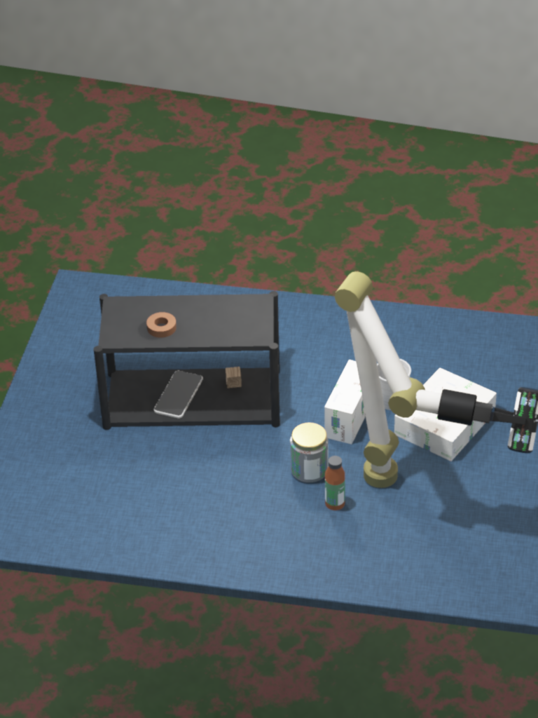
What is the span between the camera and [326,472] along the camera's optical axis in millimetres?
3987

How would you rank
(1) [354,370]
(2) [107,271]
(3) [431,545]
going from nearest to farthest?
(3) [431,545], (1) [354,370], (2) [107,271]

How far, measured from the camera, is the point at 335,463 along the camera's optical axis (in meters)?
3.960

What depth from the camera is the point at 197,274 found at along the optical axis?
6030 millimetres

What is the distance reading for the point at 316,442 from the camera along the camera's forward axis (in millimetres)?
4040

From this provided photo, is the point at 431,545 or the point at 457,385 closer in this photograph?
the point at 431,545

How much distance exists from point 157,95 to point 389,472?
3117 mm

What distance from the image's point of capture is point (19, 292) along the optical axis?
597.9cm

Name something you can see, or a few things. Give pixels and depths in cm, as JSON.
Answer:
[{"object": "phone", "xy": [178, 394], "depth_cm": 430.6}, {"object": "block", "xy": [233, 377], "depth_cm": 431.0}]

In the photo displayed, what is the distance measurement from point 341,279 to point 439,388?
1.791 m

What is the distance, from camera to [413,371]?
14.369 ft

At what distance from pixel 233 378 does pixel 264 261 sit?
180.0cm

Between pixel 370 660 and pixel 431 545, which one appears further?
pixel 370 660

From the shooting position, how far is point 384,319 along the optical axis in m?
4.528

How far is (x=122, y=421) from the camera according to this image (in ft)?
13.955

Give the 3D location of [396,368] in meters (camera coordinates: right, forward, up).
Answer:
(0.270, 3.788, -0.020)

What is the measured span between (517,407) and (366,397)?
355 mm

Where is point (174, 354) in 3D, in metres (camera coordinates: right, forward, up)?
(-0.234, 4.447, 0.011)
